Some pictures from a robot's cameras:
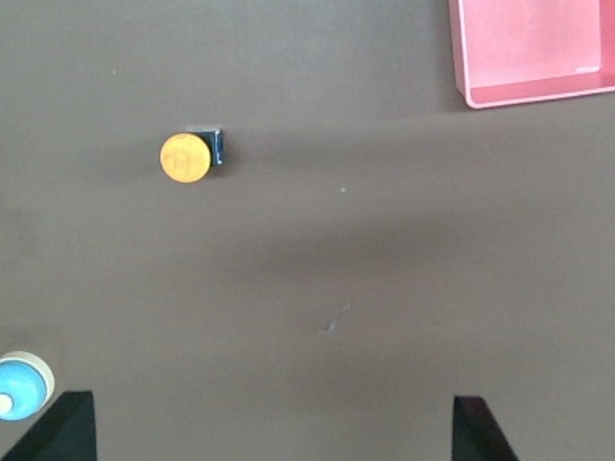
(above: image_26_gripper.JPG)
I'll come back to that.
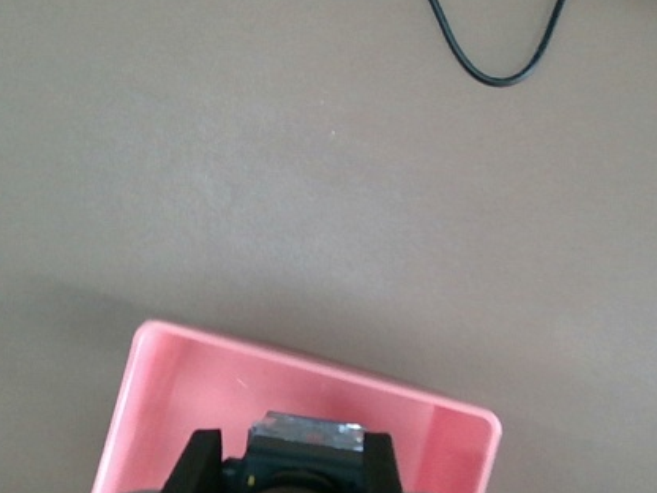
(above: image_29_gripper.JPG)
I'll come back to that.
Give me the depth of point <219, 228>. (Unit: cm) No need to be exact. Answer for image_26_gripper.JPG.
about 57 centimetres
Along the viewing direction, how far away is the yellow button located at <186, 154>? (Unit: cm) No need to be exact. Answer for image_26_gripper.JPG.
about 47 centimetres
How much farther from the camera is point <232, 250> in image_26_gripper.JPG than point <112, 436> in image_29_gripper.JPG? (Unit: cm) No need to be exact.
35 centimetres
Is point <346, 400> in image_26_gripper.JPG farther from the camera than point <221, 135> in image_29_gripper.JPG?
yes
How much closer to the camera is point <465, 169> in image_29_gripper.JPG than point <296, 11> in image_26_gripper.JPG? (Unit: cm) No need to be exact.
20 centimetres
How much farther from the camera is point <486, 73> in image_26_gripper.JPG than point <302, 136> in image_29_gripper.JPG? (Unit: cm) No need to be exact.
22 centimetres
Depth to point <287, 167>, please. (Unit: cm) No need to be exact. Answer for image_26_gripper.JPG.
about 55 centimetres
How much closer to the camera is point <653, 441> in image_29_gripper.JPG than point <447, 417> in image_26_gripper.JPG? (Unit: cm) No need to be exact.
31 centimetres
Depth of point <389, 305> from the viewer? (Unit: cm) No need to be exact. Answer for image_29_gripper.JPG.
about 31 centimetres
